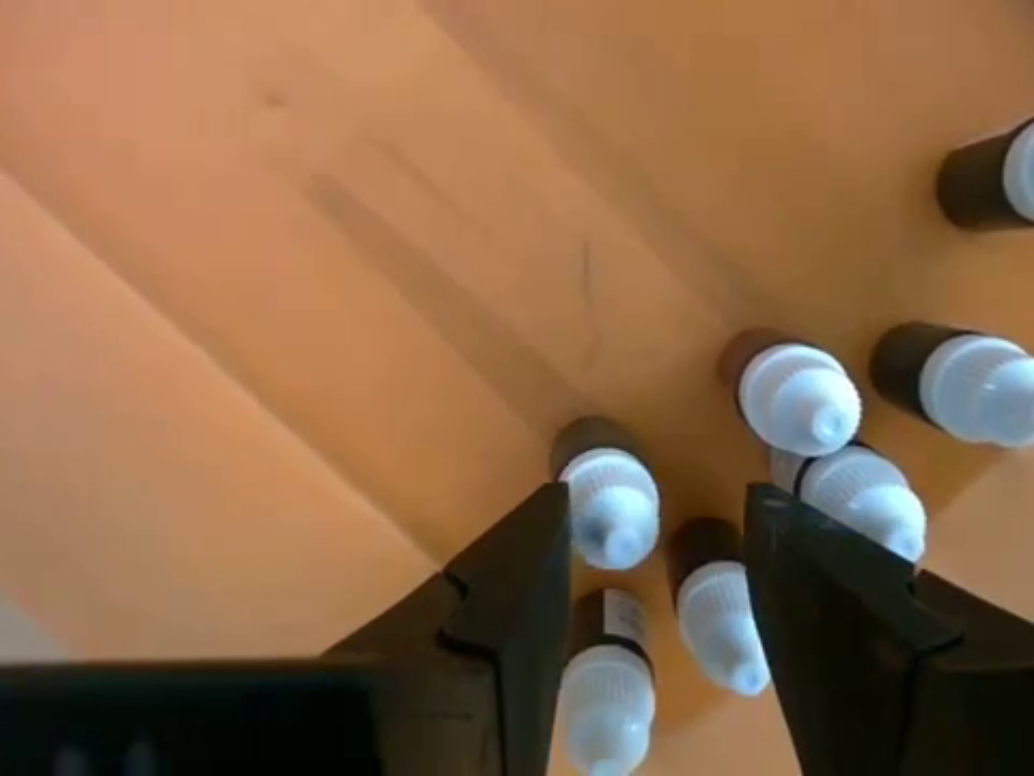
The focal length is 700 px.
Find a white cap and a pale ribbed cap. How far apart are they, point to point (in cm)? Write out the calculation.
White cap: pixel (798, 395), depth ≈ 11.0 cm
Pale ribbed cap: pixel (996, 397), depth ≈ 10.9 cm
Offset across the image ≈ 3.1 cm
Depth offset = 11.0 − 10.9 = 0.1 cm
Total distance = √(offset across the image² + depth offset²) = √(3.1² + 0.1²) = 3.1 cm
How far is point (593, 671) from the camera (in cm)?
12.3
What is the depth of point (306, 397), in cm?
15.1
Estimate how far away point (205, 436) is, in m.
0.156
